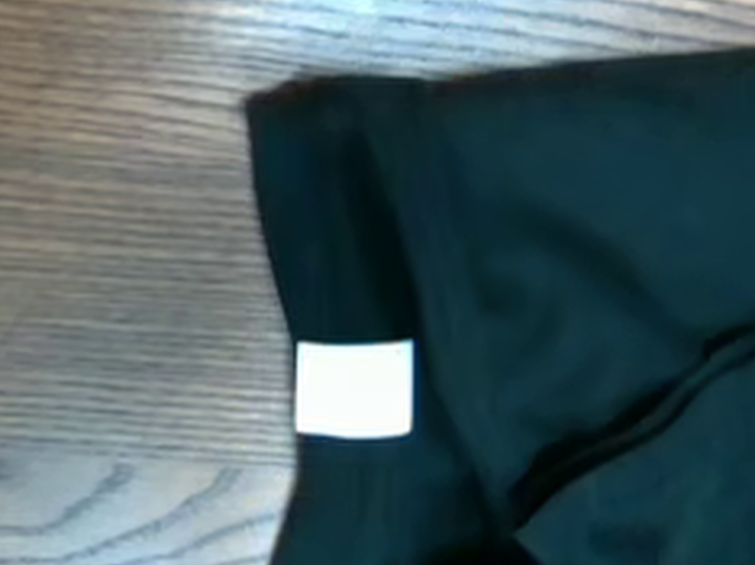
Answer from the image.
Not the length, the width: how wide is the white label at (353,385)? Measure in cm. Looks like 3.3 cm.
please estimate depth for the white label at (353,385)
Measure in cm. The white label at (353,385) sits about 29.7 cm away.
